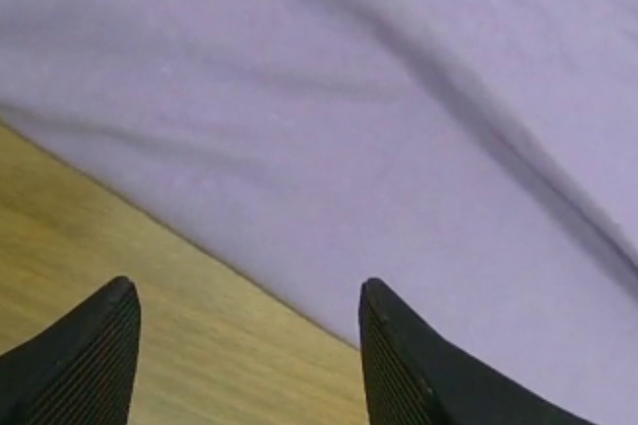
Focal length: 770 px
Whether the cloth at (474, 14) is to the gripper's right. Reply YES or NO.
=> YES
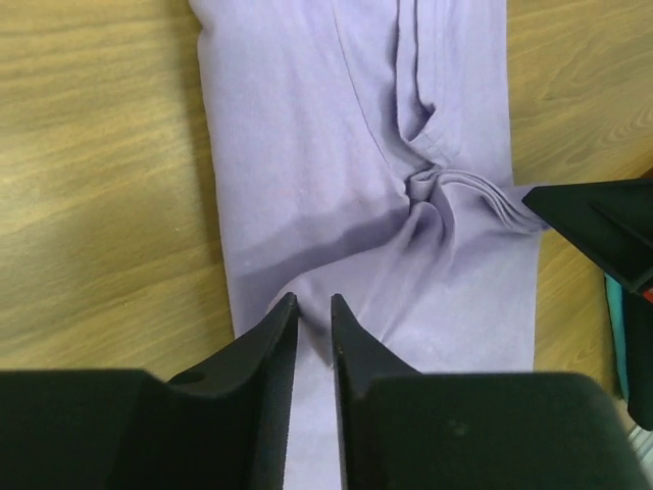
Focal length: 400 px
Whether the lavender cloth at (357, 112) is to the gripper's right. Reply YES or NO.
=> YES
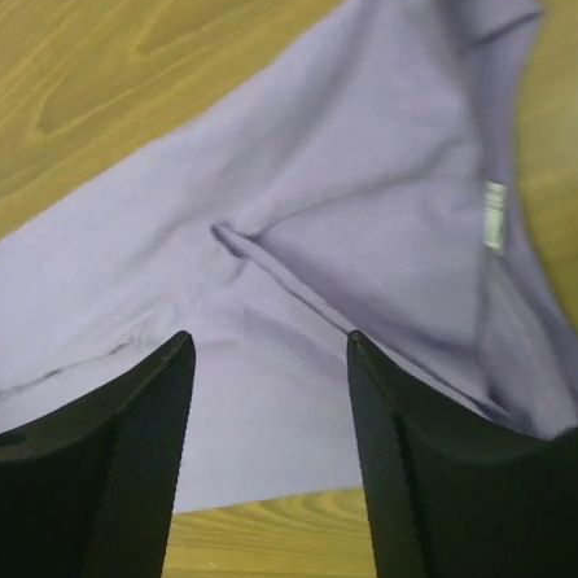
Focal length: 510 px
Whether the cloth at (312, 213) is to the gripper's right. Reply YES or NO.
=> YES
